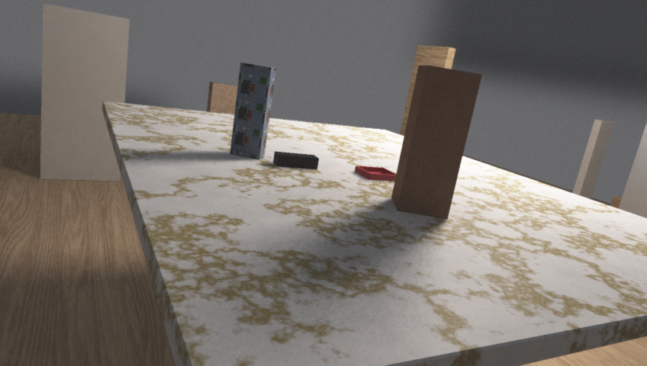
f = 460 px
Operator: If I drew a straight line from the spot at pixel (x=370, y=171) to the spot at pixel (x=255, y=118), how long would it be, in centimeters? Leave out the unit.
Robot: 27.9
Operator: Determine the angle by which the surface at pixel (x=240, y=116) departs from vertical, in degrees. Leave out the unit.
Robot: 0
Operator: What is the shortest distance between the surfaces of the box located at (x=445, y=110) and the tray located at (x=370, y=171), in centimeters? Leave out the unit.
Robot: 12.5
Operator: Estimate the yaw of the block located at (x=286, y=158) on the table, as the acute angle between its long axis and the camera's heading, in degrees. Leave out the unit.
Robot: 67
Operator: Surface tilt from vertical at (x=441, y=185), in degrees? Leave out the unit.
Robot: 0
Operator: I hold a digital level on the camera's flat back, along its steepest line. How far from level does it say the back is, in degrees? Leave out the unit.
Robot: 76
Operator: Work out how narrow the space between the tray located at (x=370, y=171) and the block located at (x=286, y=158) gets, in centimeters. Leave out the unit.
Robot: 9.2
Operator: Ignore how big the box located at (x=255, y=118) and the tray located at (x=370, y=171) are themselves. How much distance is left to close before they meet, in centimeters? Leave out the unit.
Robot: 20.2
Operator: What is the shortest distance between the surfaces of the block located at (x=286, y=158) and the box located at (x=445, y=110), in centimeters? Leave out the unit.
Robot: 19.9
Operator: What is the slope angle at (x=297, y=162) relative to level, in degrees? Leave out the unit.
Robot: 90
